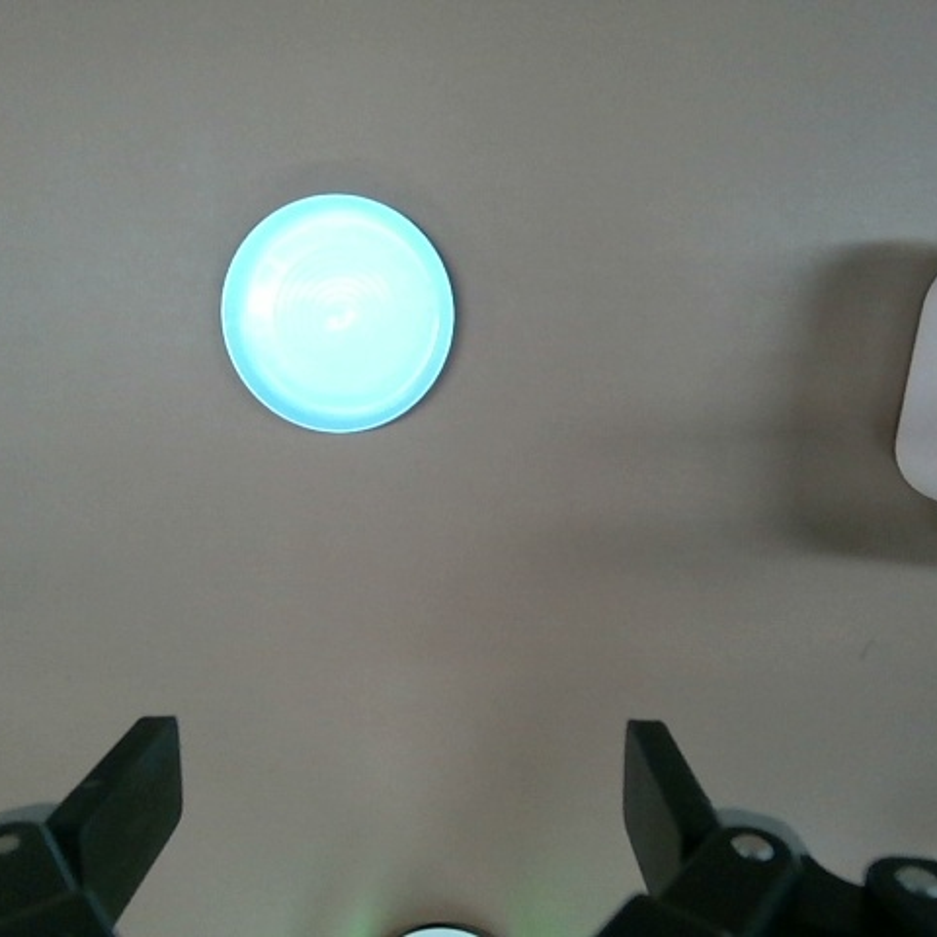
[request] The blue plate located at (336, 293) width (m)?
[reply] Approx. 0.186 m
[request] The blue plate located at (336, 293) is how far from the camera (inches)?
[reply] Approx. 23.9 in
